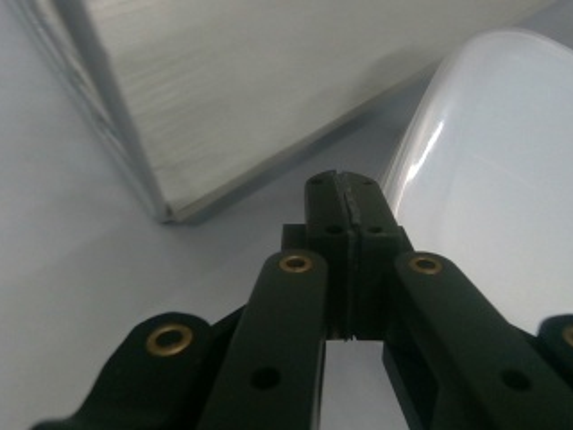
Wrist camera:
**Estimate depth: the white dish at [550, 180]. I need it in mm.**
Depth: 188 millimeters.

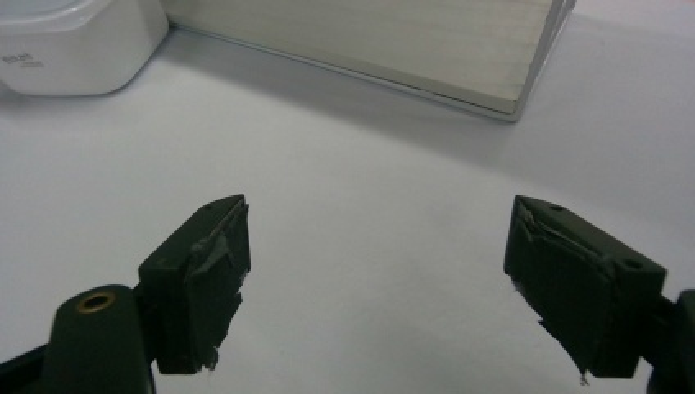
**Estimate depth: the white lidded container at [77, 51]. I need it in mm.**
Depth: 243 millimeters.

